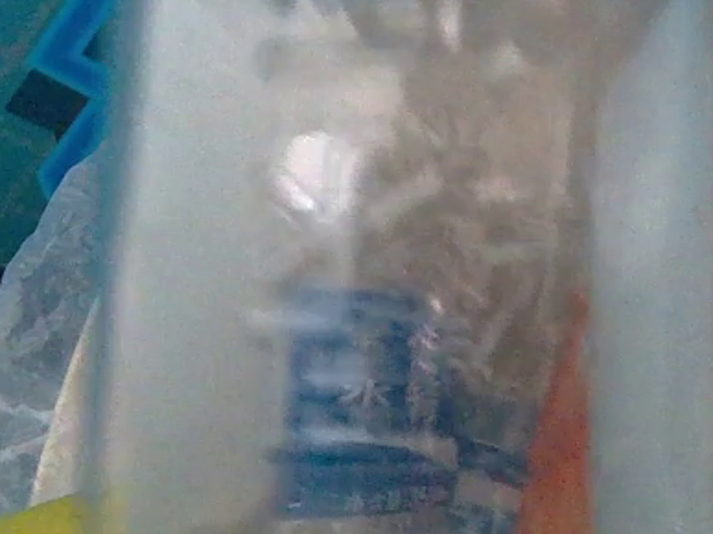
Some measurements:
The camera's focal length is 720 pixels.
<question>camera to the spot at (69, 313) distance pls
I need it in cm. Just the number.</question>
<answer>18.1</answer>
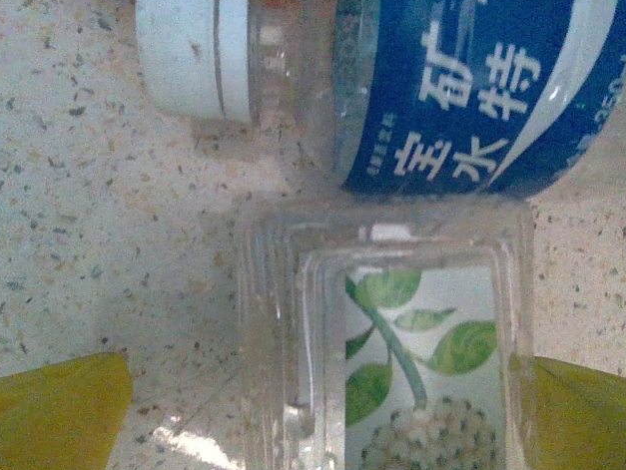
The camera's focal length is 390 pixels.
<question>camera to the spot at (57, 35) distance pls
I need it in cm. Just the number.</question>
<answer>10.6</answer>
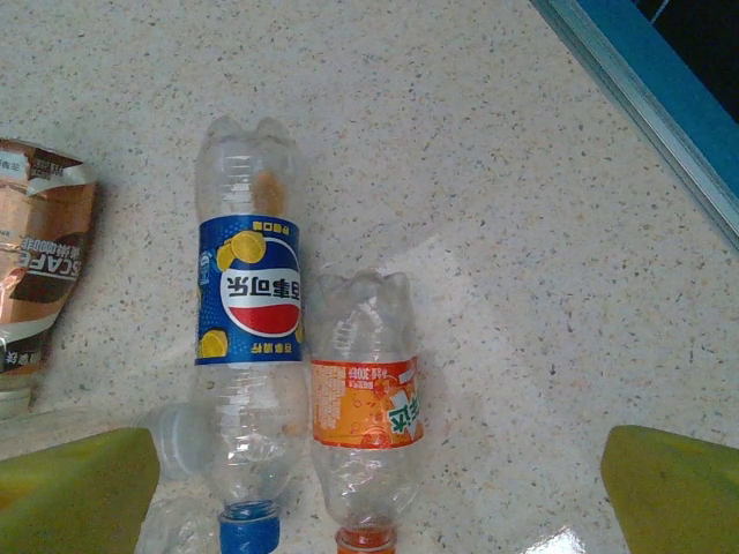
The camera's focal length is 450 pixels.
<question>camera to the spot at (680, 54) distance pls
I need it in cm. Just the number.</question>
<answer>30.0</answer>
